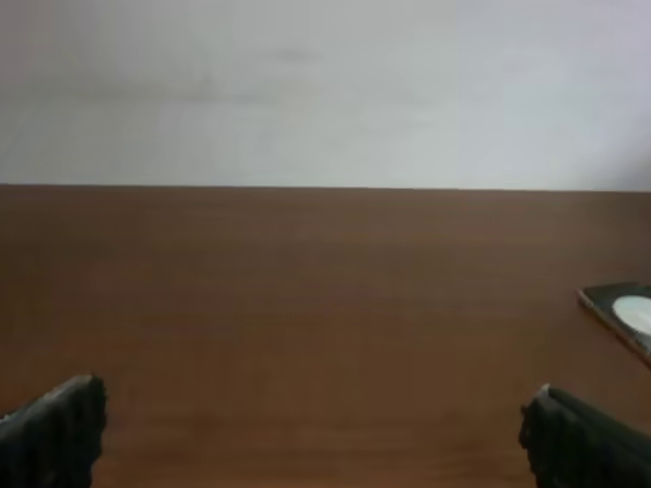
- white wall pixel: (324, 78)
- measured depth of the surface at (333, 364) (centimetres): 33.7
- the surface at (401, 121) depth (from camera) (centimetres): 57.6
